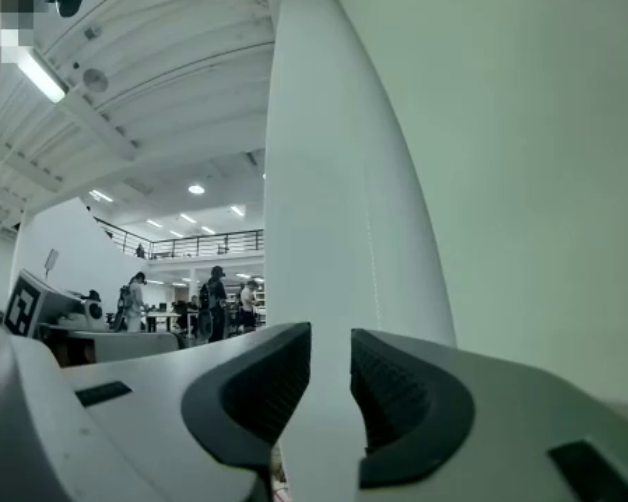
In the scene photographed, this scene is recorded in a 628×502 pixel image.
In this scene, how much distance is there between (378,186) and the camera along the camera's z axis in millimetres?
278

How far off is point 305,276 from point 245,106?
1.756 metres

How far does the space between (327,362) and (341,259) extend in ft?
0.417

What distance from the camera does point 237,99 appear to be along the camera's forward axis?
1.367 m

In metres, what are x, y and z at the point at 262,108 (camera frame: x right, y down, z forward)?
(-0.445, -1.147, 1.480)

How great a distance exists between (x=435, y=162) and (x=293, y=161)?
20.9 cm

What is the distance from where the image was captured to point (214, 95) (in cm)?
129.7

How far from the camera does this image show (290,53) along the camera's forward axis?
0.371 metres

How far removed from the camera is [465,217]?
0.223 meters

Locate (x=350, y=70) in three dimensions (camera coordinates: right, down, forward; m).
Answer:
(0.068, -0.365, 0.334)

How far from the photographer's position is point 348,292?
0.255 m

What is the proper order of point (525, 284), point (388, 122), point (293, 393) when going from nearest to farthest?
point (293, 393) < point (525, 284) < point (388, 122)

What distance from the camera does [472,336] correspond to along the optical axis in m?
0.211

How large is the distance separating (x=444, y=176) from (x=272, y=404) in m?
0.294

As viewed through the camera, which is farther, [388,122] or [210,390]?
[388,122]

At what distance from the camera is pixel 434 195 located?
244mm

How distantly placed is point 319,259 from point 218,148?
5.917 feet

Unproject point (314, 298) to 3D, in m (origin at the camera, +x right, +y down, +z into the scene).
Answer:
(0.000, 0.059, 0.260)

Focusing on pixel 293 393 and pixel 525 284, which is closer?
pixel 293 393

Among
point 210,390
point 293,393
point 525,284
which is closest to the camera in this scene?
point 210,390

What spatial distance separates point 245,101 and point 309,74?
142.8cm

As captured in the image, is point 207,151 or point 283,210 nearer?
point 283,210

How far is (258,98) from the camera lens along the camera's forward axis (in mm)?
1380
